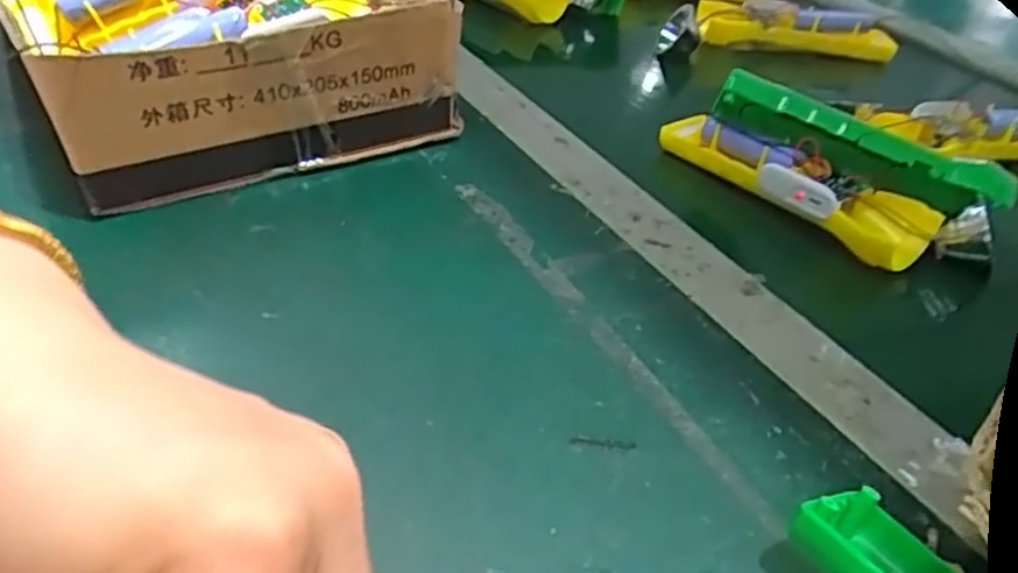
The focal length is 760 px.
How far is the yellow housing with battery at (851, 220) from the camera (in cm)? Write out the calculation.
Edges: (658, 136), (929, 246)
Actual span ≈ 17.3 cm
Span in pixels = √((929 - 658)² + (246 - 136)²) = 292 px
Distance = focal length · actual span / span in pixels = 760 · 17.3 / 292 = 45.0 cm
